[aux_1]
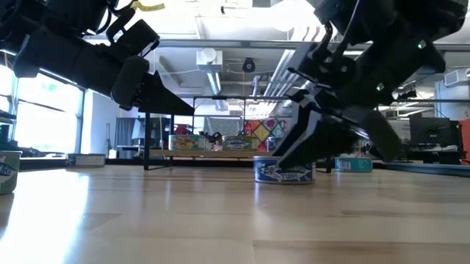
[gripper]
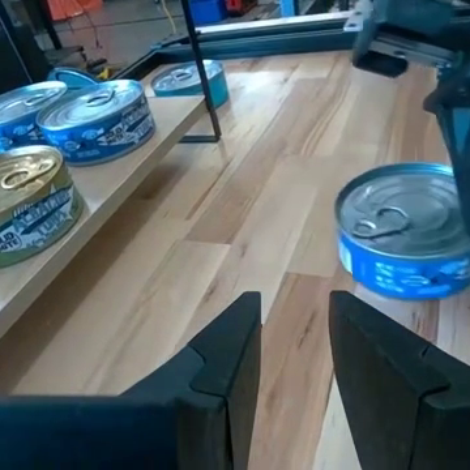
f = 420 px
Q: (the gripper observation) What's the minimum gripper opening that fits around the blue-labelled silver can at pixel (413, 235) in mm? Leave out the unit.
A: 64
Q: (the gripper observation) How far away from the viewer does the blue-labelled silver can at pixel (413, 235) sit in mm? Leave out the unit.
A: 216
